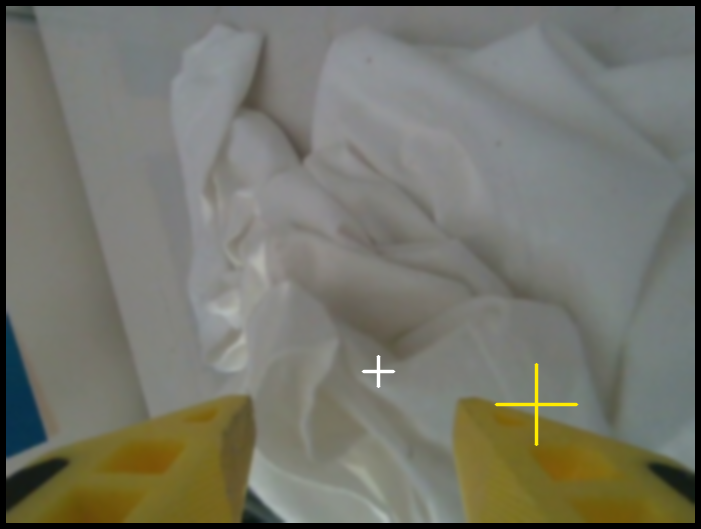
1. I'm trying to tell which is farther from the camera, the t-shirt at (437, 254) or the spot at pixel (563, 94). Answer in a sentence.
Of the pair the t-shirt at (437, 254) and the spot at pixel (563, 94), the one farther out is the t-shirt at (437, 254).
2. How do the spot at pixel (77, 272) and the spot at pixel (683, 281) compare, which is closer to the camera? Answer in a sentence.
Of the spot at pixel (77, 272) and the spot at pixel (683, 281), the camera is closer to the spot at pixel (683, 281).
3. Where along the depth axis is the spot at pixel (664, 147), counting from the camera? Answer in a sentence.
Relative to the camera, the spot at pixel (664, 147) sits at a depth of 12.5cm.
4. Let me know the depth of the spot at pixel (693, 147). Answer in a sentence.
The spot at pixel (693, 147) appears at a camera distance of 12.2cm.
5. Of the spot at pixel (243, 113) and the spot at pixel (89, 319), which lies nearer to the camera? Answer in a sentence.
Depth-wise, of the spot at pixel (243, 113) and the spot at pixel (89, 319), the nearer is the spot at pixel (243, 113).
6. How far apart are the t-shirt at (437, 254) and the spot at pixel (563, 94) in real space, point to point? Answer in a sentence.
The distance of the t-shirt at (437, 254) from the spot at pixel (563, 94) is about 7.1cm.
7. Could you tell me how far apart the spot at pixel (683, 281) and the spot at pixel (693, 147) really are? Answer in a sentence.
The straight-line distance between the spot at pixel (683, 281) and the spot at pixel (693, 147) is 4.1cm.
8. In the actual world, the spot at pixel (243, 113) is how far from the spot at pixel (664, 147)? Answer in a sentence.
The distance separating the spot at pixel (243, 113) and the spot at pixel (664, 147) is roughly 23.3cm.
